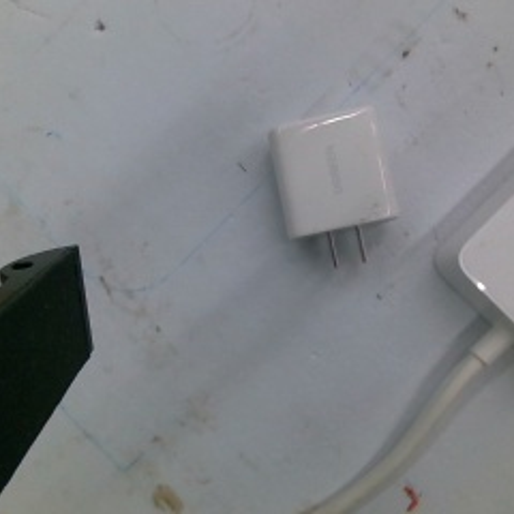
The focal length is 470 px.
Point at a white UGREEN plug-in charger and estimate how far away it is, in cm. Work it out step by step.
Pixel: (337, 193)
Edge pixels: (283, 201), (387, 178)
Size in the image = sqrt((387 - 283)^2 + (201 - 178)^2) = 107 px
Physical size ≈ 4.4 cm
Depth = focal length * physical size / size in the image = 470 * 4.4 / 107 = 19.3 cm
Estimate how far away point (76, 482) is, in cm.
21.9
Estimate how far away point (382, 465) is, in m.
0.208
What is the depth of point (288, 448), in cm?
21.5
